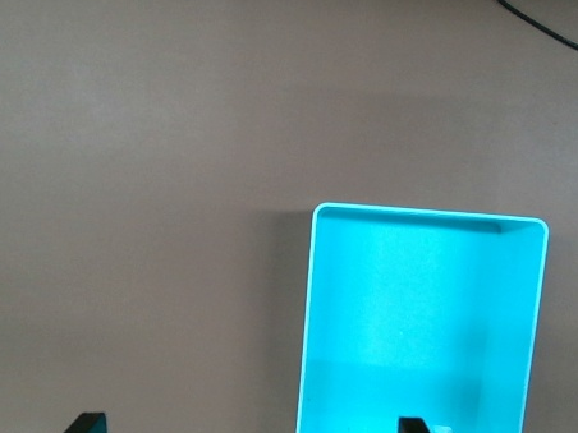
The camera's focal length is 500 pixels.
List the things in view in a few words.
Blue bin, black cable, dark gripper tips, tabletop
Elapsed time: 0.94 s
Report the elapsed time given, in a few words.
0.94 s
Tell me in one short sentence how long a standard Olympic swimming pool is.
A standard Olympic swimming pool is 50 metres long.
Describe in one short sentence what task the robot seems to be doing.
The gripper seems to be reaching over an open container, perhaps to put something in it or take something out.
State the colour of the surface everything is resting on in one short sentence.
The surface is a greyish brown.
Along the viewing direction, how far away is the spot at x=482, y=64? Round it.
~59 centimeters
